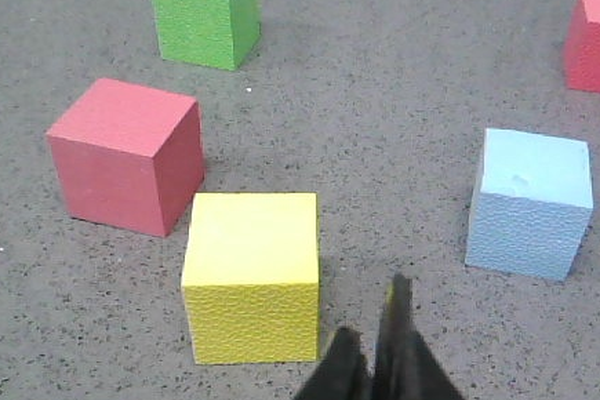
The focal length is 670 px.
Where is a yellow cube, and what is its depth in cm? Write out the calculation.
Position in the image: (250, 276)
Endpoints: (250, 193), (250, 362)
Span in the image = 362 − 193 = 169 px
Real span ≈ 8.3 cm
Distance from the camera = focal length × real span ÷ span in the image = 670 × 8.3 ÷ 169 = 32.9 cm
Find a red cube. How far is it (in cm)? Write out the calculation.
Position in the image: (127, 144)
Endpoints: (47, 137), (203, 173)
Span in the image = √((203 − 47)² + (173 − 137)²) = 160 px
Real span ≈ 9.2 cm
Distance from the camera = focal length × real span ÷ span in the image = 670 × 9.2 ÷ 160 = 38.5 cm
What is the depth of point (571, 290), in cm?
39.3
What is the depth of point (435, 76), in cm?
55.5
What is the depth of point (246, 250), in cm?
31.2
